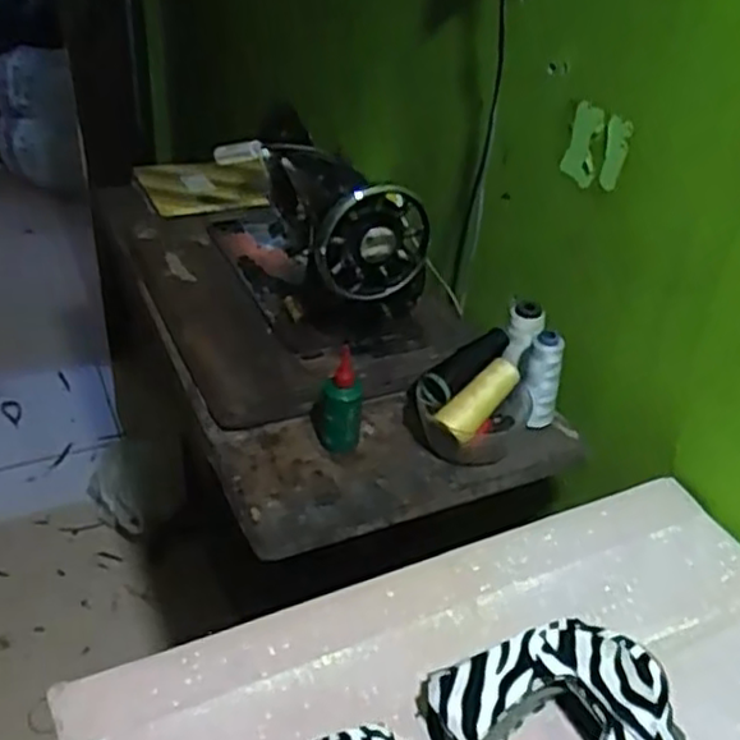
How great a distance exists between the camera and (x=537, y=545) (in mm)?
773

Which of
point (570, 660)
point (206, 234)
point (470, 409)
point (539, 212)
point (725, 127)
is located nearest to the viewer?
point (570, 660)

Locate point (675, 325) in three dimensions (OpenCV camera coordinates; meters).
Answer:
(0.316, -0.046, 0.849)

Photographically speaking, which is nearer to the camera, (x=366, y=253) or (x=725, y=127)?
(x=725, y=127)

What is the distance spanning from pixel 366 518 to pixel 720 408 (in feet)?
1.173

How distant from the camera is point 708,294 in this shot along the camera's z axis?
2.564 feet

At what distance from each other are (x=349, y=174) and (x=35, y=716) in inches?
42.78

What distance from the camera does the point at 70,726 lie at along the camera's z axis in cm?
60.3

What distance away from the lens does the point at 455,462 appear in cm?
87.1

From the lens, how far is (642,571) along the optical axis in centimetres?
75.3

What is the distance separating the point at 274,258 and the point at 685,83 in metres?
0.651

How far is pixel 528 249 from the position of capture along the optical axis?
1.042 m

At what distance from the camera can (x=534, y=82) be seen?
94.1 cm

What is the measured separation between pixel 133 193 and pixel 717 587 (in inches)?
40.94

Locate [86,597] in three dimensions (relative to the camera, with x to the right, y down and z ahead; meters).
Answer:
(-0.543, 0.435, 1.598)

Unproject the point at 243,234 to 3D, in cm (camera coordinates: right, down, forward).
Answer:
(-19.2, -20.6, 124.8)

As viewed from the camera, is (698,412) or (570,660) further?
(698,412)

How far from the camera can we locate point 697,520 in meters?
0.807

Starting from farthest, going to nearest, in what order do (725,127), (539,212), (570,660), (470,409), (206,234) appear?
(206,234) → (539,212) → (470,409) → (725,127) → (570,660)

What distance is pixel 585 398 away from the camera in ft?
3.208

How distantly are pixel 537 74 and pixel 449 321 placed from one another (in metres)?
0.331

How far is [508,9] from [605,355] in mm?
404

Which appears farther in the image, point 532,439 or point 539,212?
point 539,212
